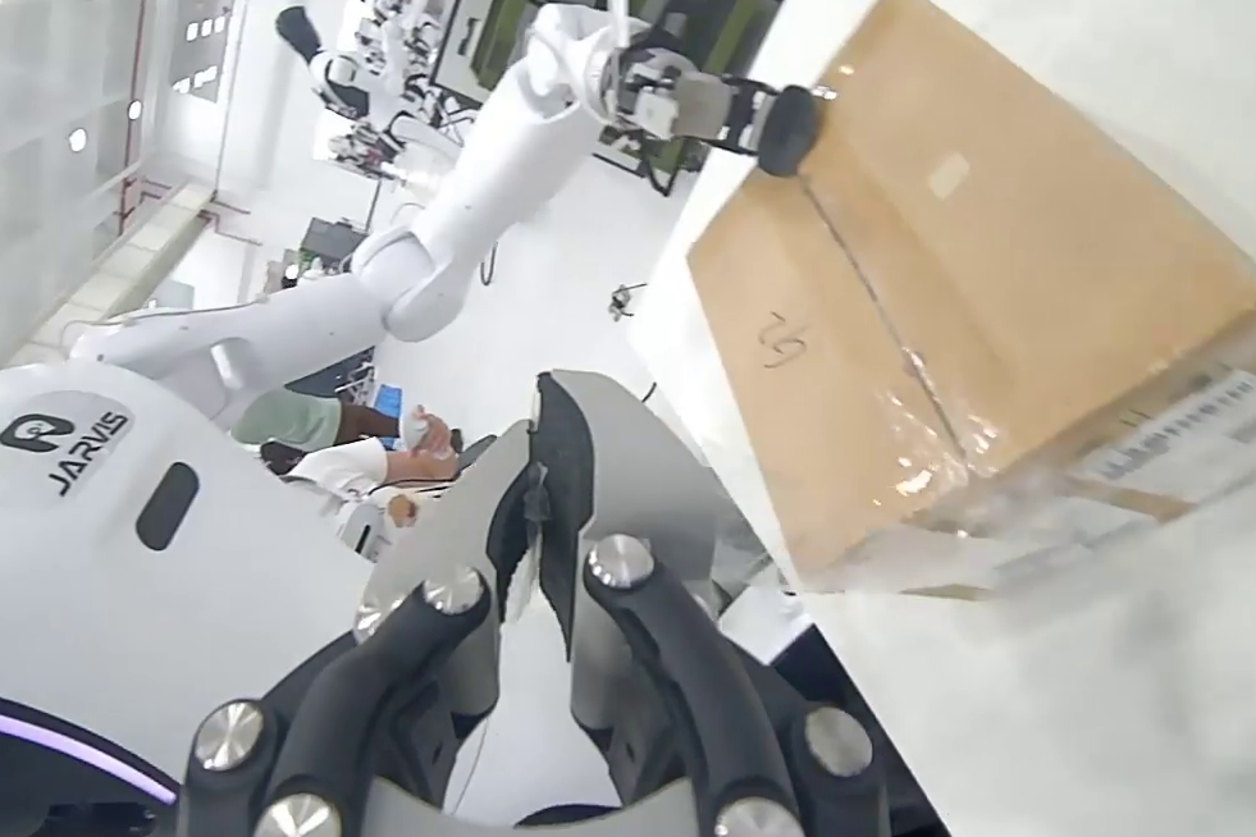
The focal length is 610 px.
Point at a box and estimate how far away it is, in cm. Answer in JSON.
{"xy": [991, 350], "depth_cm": 27.0}
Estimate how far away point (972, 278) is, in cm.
28.6
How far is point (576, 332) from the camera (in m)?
2.641
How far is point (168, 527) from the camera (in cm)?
35.9
